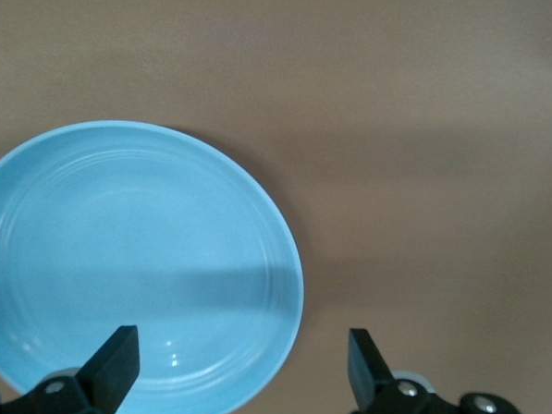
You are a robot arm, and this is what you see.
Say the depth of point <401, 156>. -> It's about 8.4 inches away.
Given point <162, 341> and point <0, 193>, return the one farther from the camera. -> Point <162, 341> lies farther out.
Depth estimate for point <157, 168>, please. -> About 8.0 inches from the camera.
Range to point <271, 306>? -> Point <271, 306> sits about 8.7 inches away.
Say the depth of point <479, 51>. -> Close to 7.8 inches.
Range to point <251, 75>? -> Point <251, 75> sits about 7.8 inches away.
